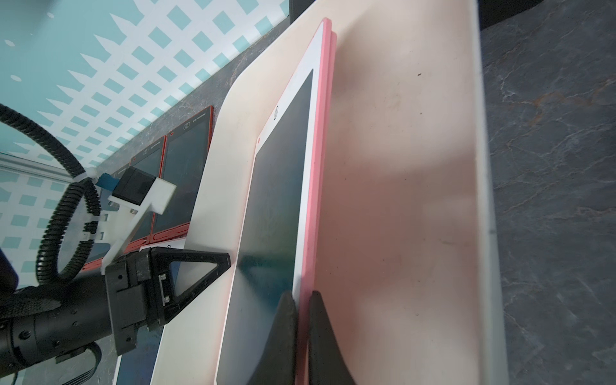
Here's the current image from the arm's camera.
> Is the surface at (x=539, y=50) nearer the camera than the surface at (x=215, y=316), or is it the reverse?
the surface at (x=539, y=50)
> At what distance from the camera does the surface at (x=148, y=364) appear?
305 mm
> Looking at this photo, what's the depth of the surface at (x=181, y=225)?
360 mm
> Find the distance between the surface at (x=238, y=216) and the camera.
264 mm
> Distance from camera: which is greater, the surface at (x=48, y=287) or the surface at (x=205, y=188)?
the surface at (x=205, y=188)
> How far is it from the surface at (x=238, y=216) over to the surface at (x=205, y=188)?
49 mm
